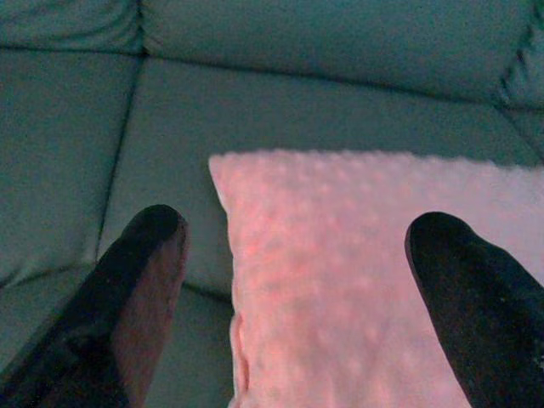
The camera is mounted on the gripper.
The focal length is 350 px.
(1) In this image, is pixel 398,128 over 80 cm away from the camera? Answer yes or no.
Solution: No.
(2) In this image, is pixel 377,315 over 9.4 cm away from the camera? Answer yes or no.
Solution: Yes.
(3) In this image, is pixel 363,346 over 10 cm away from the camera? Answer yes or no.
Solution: Yes.
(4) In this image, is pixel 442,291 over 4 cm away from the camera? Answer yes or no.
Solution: Yes.
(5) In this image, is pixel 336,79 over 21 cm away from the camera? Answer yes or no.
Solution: Yes.
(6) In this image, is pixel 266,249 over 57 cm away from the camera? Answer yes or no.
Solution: No.
